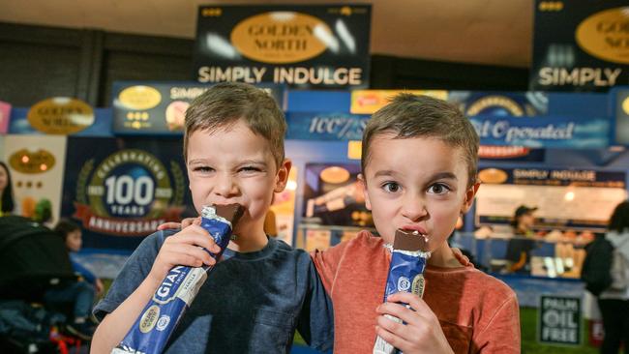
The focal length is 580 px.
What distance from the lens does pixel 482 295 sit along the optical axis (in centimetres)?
121

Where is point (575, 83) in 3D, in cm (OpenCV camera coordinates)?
(255, -91, 567)

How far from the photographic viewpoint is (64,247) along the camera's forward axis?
435 cm

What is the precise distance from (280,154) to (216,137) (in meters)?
0.18

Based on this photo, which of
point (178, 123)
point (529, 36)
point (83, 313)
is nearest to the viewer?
point (83, 313)

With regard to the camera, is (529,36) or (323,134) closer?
(323,134)

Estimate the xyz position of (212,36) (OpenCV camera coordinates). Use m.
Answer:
(-1.11, -1.53, 6.29)

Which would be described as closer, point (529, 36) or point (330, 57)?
point (330, 57)

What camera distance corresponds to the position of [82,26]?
9141 mm

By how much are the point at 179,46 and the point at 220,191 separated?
8.66 m

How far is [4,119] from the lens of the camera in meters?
6.77

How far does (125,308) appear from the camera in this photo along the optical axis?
1078mm

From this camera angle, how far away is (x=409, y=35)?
27.6 feet

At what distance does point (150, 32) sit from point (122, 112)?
3.39 meters

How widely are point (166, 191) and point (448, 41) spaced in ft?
15.5

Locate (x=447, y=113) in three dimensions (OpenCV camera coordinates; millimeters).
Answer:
(270, -129, 1178)

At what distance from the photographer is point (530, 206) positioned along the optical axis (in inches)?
258

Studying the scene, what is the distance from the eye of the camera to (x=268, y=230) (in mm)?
1792

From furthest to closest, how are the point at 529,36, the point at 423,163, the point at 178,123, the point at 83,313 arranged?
1. the point at 529,36
2. the point at 178,123
3. the point at 83,313
4. the point at 423,163

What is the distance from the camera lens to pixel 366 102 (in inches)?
222

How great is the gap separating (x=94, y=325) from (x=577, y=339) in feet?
16.0

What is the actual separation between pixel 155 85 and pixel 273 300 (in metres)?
5.13

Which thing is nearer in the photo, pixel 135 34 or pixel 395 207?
pixel 395 207
